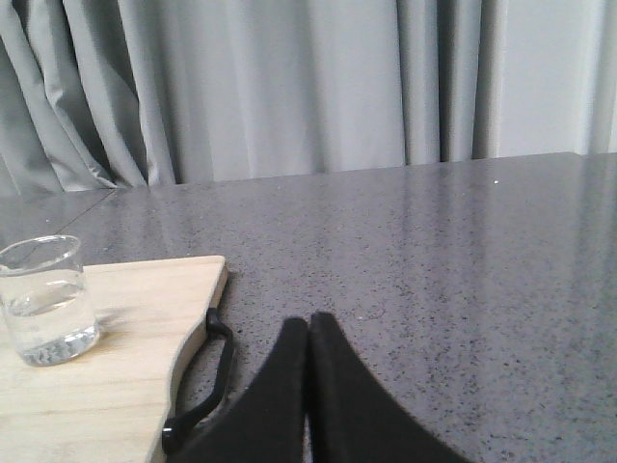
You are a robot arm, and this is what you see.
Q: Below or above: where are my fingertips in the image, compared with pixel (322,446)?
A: Above
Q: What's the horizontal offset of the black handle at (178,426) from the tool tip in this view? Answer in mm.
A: Left by 62 mm
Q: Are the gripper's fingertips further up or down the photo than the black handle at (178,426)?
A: Up
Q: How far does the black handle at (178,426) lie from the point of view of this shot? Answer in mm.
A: Roughly 224 mm
